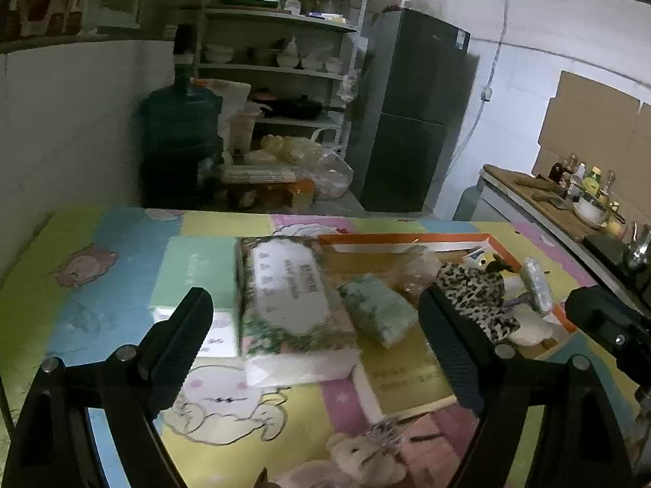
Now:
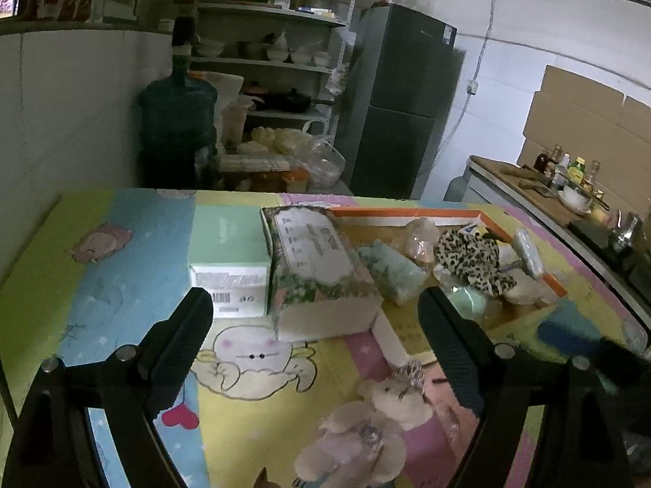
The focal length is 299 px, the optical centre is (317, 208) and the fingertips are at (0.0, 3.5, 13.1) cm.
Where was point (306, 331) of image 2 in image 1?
[276, 379]
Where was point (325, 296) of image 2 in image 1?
[292, 348]
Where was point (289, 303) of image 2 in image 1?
[252, 354]
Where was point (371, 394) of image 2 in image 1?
[336, 455]
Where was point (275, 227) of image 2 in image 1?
[250, 263]
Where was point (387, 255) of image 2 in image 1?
[376, 293]
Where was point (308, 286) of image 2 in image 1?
[275, 336]
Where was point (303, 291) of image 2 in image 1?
[268, 342]
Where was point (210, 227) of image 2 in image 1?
[180, 263]
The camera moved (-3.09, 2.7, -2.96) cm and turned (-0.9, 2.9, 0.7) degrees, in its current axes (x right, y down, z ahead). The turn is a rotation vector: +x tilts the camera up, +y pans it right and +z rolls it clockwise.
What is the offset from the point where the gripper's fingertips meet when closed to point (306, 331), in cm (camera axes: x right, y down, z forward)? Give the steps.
Same point in image 1: (276, 379)
Lens distortion: too large to triangulate
Estimated depth ≈ 23.0 cm
Right of the camera ≈ -0.9 cm
Down from the camera ≈ 10.1 cm
From the fingertips = (right, down, depth) − fingertips = (-0.9, 10.1, 23.0) − (0.0, 3.5, 13.1) = (-0.9, 6.6, 9.9) cm
Between the fingers? no
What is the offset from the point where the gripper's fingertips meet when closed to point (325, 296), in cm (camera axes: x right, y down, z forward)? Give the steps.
Same point in image 1: (292, 348)
Lens distortion: too large to triangulate
Estimated depth ≈ 21.7 cm
Right of the camera ≈ 0.5 cm
Down from the camera ≈ 6.6 cm
From the fingertips = (right, down, depth) − fingertips = (0.5, 6.6, 21.7) − (0.0, 3.5, 13.1) = (0.5, 3.1, 8.6) cm
Between the fingers? no
